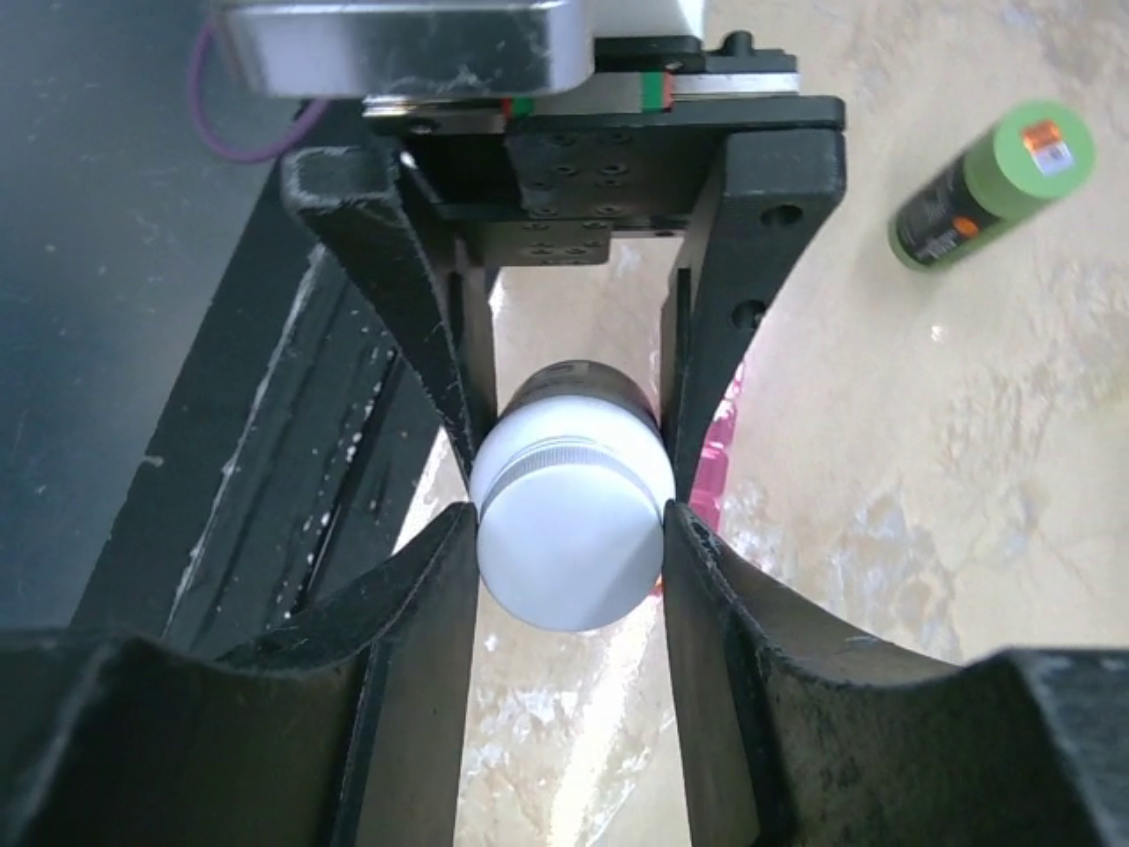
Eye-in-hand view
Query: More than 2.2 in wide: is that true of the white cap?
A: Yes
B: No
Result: B
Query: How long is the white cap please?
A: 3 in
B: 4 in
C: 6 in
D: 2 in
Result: D
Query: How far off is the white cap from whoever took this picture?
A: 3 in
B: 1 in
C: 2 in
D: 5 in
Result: D
